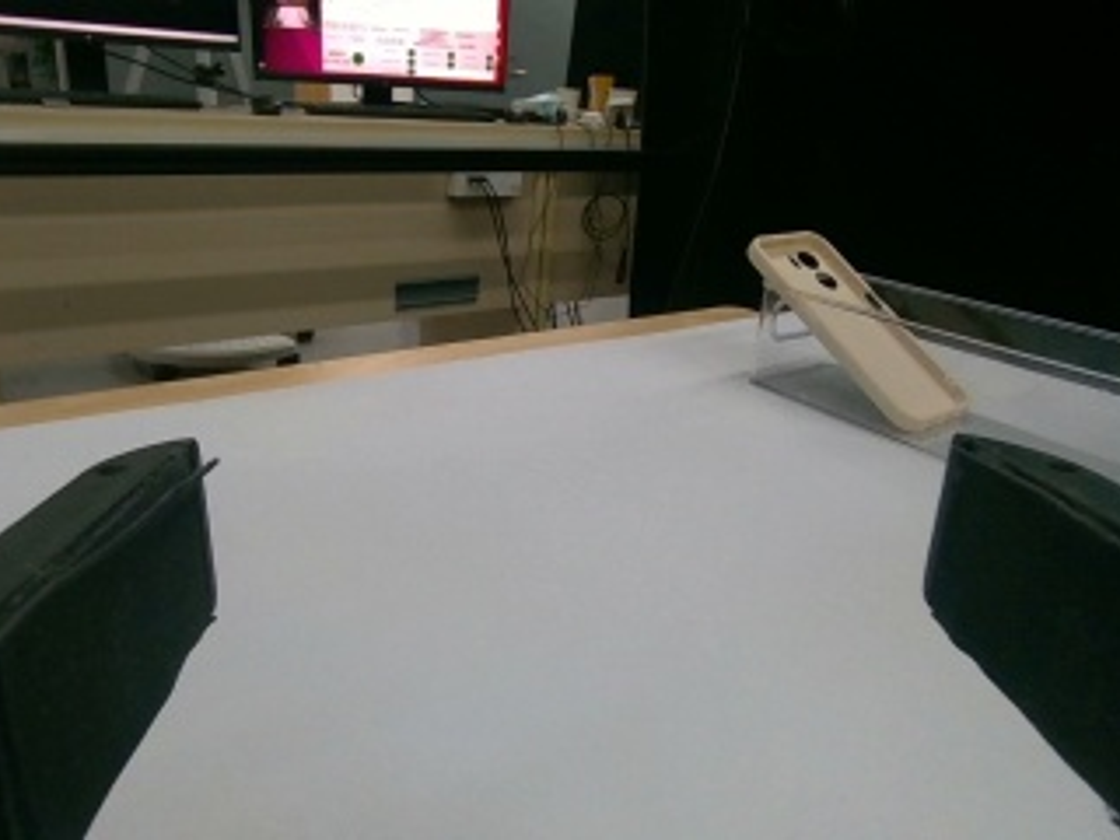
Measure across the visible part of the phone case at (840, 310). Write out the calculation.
Physical size ~ 17.3 cm
Endpoints: (774, 235), (944, 426)
Size in pixels = sqrt((944 - 774)**2 + (426 - 235)**2) = 256 px
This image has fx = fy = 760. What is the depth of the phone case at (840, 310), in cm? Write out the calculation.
Depth = focal length * physical size / size in pixels = 760 * 17.3 / 256 = 51.4 cm
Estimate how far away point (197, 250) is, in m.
1.420
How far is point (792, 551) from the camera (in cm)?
33.6
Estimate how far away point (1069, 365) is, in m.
0.437
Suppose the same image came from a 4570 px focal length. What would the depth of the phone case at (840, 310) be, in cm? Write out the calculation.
Depth = focal length * physical size / size in pixels = 4570 * 17.3 / 256 = 308.8 cm
